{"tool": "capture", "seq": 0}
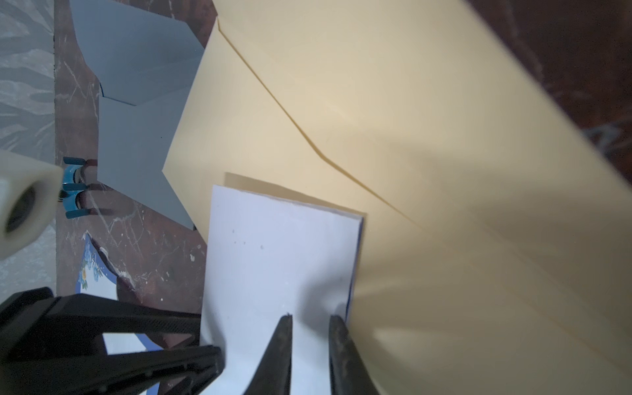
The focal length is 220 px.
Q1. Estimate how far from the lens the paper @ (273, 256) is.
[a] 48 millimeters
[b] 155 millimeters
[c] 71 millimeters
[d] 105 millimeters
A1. [d]

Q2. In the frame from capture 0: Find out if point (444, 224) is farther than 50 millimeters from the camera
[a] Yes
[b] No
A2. [a]

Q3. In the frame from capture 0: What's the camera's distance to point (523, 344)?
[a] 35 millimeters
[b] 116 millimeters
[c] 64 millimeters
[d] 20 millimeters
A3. [c]

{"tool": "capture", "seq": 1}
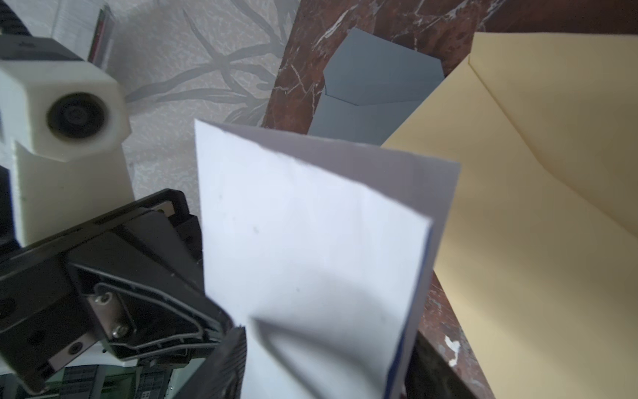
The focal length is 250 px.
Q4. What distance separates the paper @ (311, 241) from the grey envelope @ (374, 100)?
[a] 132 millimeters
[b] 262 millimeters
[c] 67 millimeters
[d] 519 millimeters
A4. [b]

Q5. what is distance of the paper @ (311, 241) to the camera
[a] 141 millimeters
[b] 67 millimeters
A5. [b]

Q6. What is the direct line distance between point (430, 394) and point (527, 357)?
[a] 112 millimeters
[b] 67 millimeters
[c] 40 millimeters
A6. [a]

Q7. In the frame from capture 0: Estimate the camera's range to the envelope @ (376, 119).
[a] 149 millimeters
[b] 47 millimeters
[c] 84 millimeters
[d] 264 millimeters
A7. [c]

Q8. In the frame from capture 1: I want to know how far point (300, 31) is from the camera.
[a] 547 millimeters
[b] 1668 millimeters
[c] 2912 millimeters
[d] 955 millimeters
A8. [a]

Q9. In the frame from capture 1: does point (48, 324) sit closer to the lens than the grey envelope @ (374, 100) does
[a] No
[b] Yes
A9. [b]

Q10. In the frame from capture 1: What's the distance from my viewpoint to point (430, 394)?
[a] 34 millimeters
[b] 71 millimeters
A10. [b]

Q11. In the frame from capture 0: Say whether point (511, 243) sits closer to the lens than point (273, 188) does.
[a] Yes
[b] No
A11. [a]

